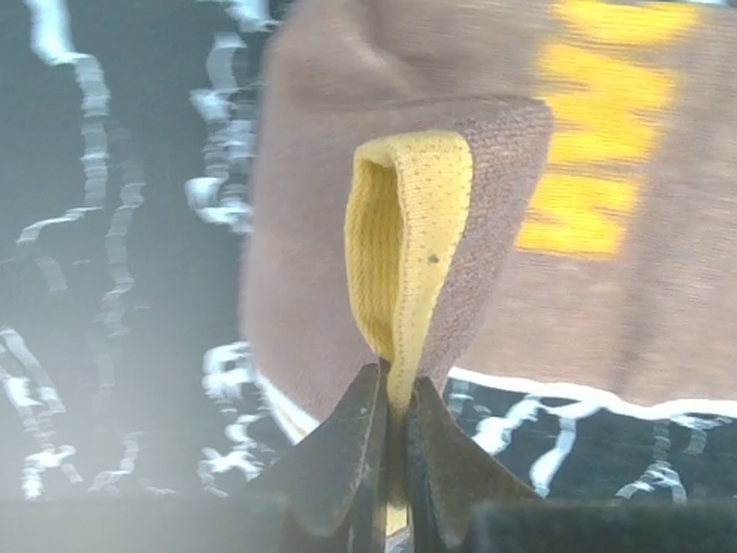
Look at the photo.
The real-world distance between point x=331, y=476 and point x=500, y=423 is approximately 18.3 cm.
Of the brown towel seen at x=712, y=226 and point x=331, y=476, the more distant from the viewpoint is the brown towel seen at x=712, y=226.
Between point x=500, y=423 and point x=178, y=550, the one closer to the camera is point x=178, y=550.
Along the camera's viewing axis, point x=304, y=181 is 19.6 cm out.
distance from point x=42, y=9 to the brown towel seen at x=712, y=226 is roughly 20.9 cm
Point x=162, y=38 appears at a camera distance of 18.9 cm.
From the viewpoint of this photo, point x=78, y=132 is 20.8 cm away.
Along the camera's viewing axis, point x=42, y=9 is 18.9 cm out.
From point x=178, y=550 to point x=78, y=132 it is 20.2 cm.
